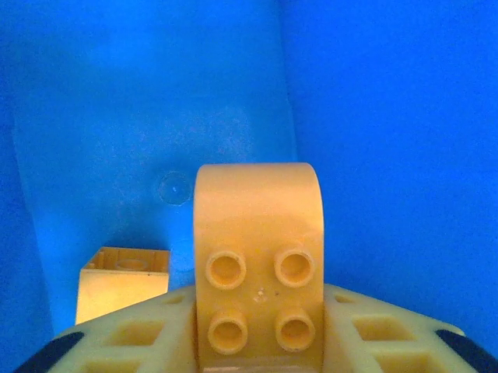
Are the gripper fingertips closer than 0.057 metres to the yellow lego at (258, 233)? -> Yep.
